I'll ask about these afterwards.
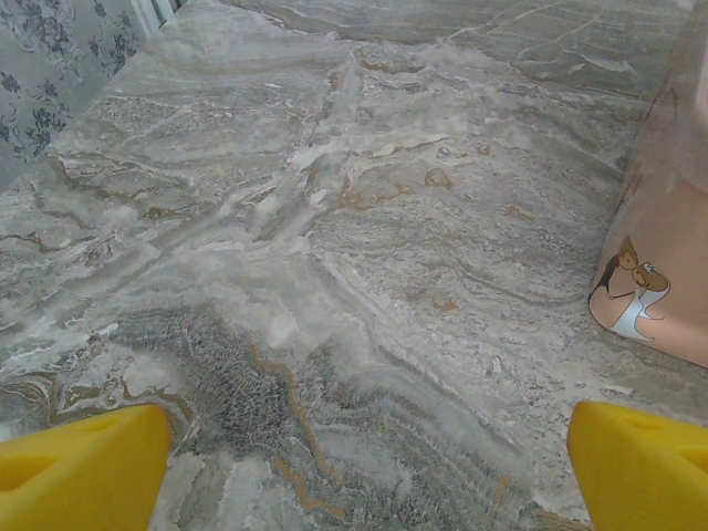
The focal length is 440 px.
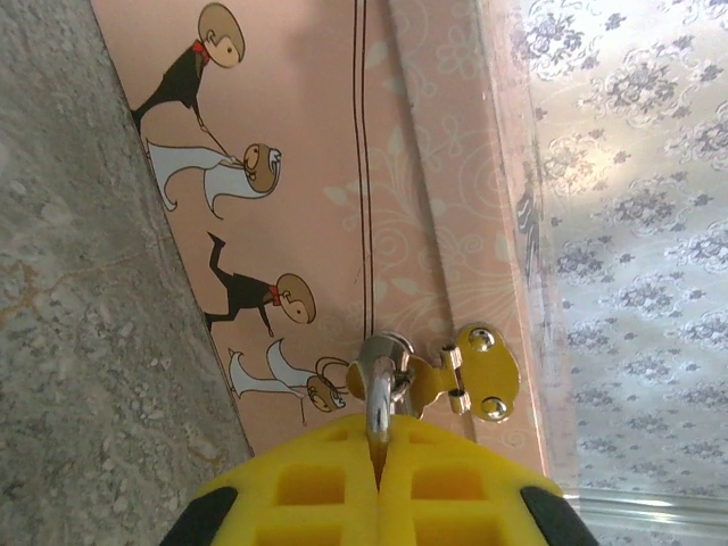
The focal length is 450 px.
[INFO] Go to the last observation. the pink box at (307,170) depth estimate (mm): 101
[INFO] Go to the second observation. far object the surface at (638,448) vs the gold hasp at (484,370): surface at (638,448)
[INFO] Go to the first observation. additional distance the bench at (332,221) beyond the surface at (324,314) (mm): 30
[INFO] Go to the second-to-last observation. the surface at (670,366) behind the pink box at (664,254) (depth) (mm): 26
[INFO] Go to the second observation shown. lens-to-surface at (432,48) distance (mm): 80
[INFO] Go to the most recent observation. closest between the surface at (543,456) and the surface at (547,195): surface at (543,456)
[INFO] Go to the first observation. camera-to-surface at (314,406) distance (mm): 152
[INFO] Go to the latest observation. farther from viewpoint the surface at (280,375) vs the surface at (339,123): surface at (280,375)
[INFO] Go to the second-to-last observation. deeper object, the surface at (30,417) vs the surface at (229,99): surface at (229,99)
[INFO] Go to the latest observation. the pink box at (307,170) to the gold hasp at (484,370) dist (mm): 59
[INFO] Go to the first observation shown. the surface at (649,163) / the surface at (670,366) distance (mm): 73
